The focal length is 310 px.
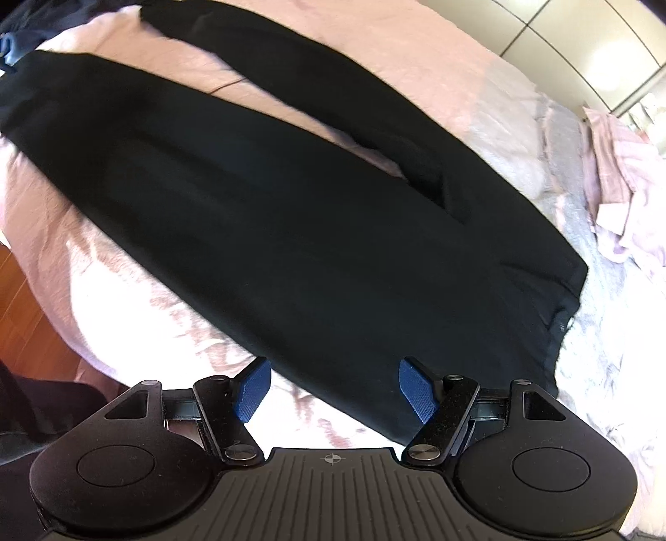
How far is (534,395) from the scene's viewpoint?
75 mm

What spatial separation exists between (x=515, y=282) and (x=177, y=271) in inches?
15.32

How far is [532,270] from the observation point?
1.245 feet

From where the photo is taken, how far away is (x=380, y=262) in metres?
0.303

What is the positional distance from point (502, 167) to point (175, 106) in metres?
0.568

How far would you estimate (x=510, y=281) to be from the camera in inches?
13.82

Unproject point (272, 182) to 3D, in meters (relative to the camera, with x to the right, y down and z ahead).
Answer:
(-0.066, -0.109, 0.300)

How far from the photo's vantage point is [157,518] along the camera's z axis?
34 millimetres

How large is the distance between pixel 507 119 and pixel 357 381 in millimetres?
735

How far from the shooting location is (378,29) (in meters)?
0.583

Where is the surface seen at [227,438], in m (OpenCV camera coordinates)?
(-0.025, 0.034, 0.061)

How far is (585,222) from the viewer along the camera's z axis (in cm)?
55.4

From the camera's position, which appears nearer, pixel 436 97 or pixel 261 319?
pixel 261 319

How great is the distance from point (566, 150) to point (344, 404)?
0.948 meters

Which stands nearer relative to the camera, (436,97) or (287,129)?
(287,129)

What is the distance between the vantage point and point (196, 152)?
0.293 metres

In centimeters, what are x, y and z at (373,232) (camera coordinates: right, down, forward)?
(3.7, -5.7, 30.8)

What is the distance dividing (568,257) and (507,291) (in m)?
0.221

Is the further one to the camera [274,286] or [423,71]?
[423,71]

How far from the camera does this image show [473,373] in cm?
30.5
